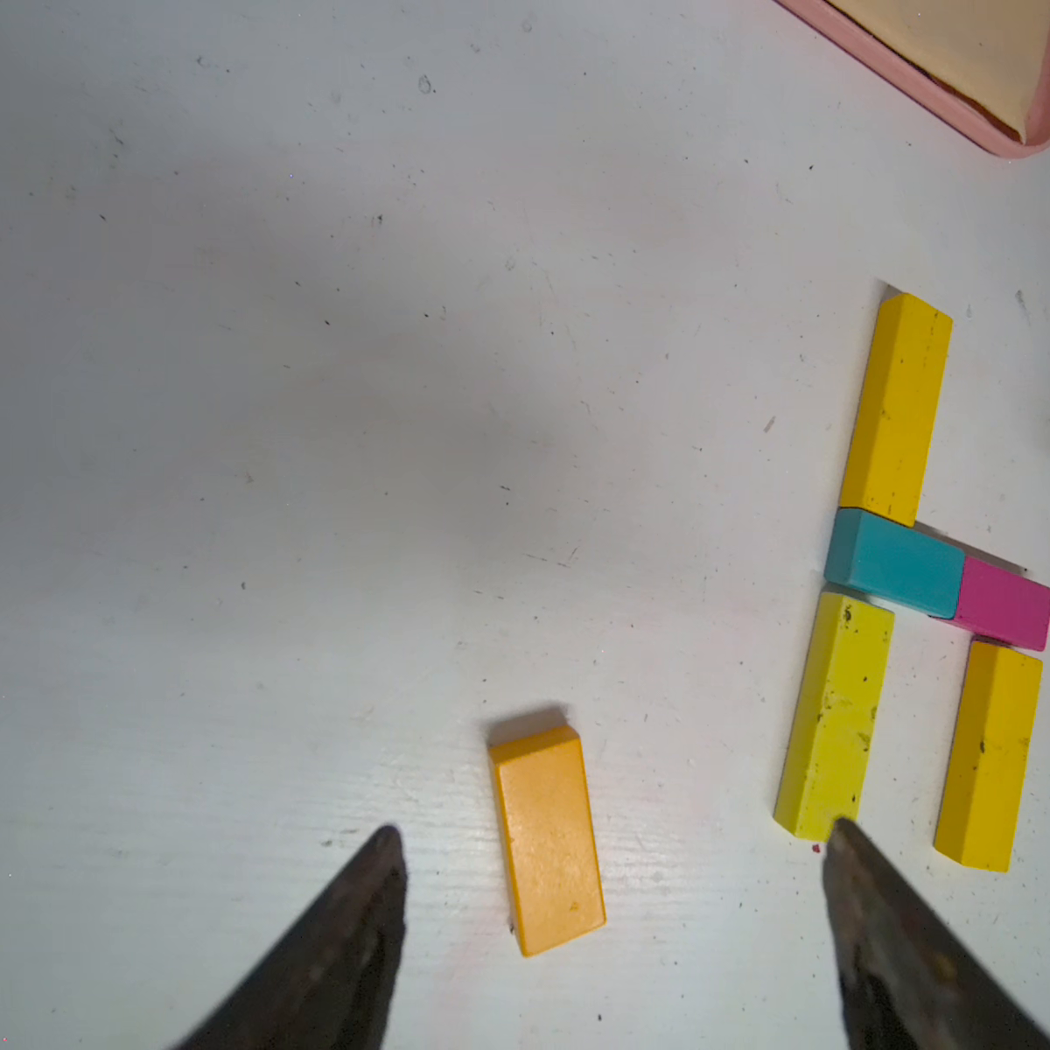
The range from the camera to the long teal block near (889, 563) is 238 mm.
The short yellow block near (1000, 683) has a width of 33 mm.
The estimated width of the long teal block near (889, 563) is 29 mm.
